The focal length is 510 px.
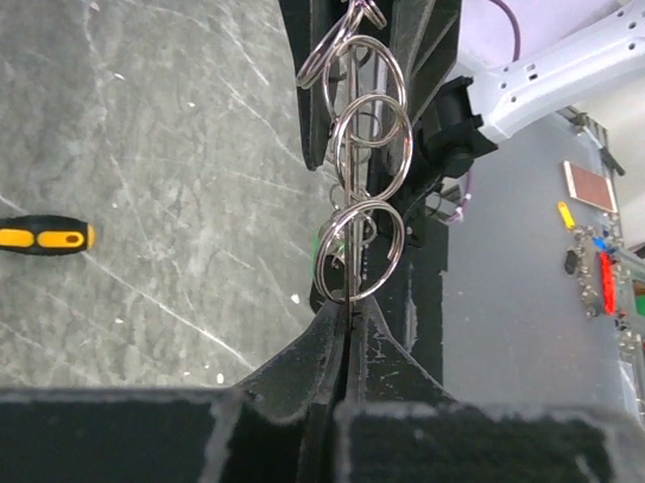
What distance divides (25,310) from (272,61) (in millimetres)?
364

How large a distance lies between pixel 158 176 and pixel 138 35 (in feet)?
0.494

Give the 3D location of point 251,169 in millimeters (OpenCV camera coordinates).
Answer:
(-71, -74, 536)

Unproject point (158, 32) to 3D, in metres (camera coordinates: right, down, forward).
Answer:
(-0.163, -0.210, 0.533)

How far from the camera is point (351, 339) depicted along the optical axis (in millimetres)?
105

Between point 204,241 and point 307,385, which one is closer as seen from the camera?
point 307,385

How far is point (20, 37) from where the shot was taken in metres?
0.461

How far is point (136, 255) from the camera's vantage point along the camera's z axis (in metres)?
0.449

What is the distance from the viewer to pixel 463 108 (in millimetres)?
521

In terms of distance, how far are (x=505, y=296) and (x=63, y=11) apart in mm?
588

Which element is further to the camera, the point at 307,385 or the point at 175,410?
the point at 307,385

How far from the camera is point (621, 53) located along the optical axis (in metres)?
0.418

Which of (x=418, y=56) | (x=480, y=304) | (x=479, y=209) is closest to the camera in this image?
(x=418, y=56)

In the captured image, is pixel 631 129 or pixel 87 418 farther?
pixel 631 129

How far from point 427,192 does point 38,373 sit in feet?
1.328

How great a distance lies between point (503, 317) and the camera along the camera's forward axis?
65.8 cm

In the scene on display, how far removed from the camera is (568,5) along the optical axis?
0.727 metres

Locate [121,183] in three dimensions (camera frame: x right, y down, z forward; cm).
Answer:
(-17.2, -5.0, 46.3)

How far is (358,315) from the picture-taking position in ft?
0.398

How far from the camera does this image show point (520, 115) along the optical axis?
0.486 m

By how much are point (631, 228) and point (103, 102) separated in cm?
176.3

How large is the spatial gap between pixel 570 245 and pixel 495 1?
394 millimetres

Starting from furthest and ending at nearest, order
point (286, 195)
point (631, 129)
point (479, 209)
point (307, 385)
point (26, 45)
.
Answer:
point (631, 129) > point (479, 209) > point (286, 195) > point (26, 45) > point (307, 385)
